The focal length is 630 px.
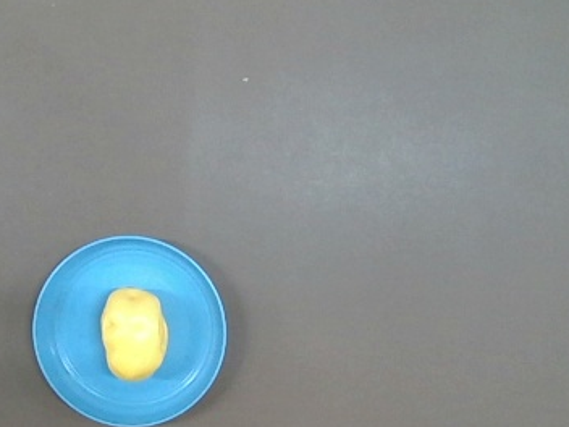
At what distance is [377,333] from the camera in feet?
2.17

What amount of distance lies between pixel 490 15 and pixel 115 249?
1.472 ft

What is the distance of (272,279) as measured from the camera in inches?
25.65

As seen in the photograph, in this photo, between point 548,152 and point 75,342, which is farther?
point 548,152

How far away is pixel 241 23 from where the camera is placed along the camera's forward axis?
65.0cm

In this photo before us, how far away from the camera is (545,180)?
67.2cm

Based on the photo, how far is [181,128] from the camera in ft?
2.12

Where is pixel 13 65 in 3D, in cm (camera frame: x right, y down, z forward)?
(-27.8, -15.2, 63.3)

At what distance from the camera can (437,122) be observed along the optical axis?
664 mm

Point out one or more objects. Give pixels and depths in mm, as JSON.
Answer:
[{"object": "potato", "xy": [134, 333], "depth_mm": 589}, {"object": "plate", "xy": [71, 338], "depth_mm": 630}]

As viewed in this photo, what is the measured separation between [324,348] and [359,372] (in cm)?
4.6

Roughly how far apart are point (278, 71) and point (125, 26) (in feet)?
0.53

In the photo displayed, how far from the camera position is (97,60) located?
2.097 ft

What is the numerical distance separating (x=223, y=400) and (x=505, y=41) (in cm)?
46.9

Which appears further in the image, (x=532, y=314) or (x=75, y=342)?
(x=532, y=314)

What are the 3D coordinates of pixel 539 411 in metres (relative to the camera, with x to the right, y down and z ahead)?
(0.270, 0.212, 0.673)

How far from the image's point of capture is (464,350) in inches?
26.24
